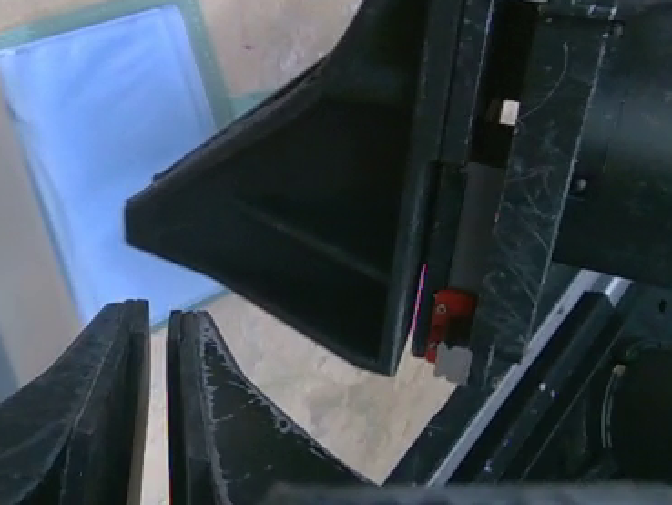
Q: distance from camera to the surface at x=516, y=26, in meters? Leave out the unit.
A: 0.135
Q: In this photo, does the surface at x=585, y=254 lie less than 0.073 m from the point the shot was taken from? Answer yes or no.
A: no
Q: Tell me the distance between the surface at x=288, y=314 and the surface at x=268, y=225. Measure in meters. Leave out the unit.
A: 0.021
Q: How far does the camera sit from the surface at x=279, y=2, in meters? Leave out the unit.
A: 0.278
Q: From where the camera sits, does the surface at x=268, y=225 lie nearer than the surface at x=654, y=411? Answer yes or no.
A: yes
